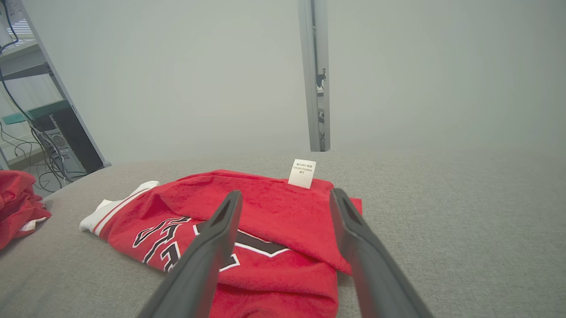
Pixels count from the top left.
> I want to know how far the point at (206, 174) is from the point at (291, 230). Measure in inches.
5.0
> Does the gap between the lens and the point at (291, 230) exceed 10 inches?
no
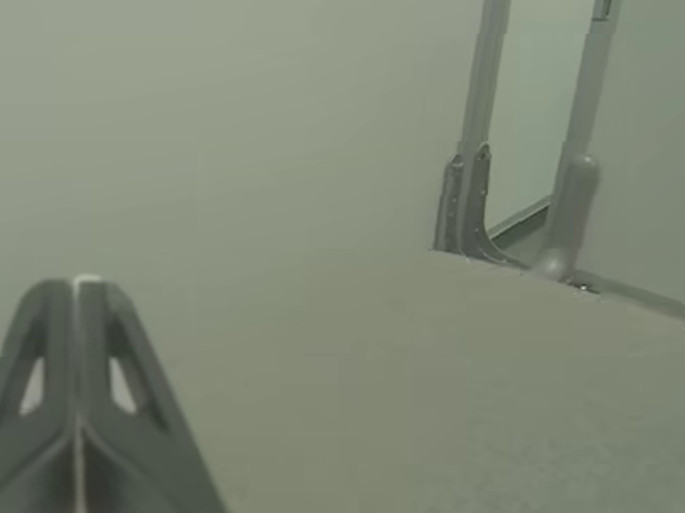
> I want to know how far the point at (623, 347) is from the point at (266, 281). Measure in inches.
20.3
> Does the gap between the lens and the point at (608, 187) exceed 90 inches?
no
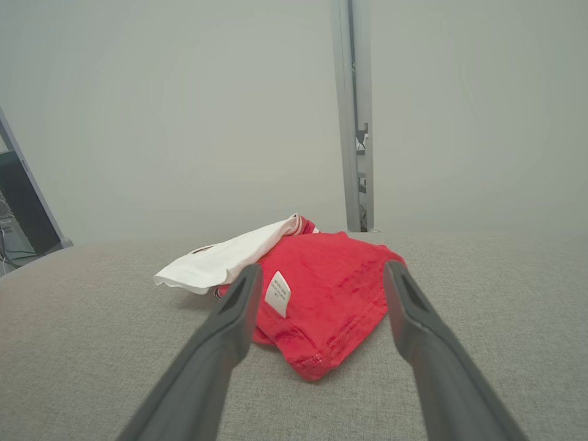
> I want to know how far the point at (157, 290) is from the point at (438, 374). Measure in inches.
14.9
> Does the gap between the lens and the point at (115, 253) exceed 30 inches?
no
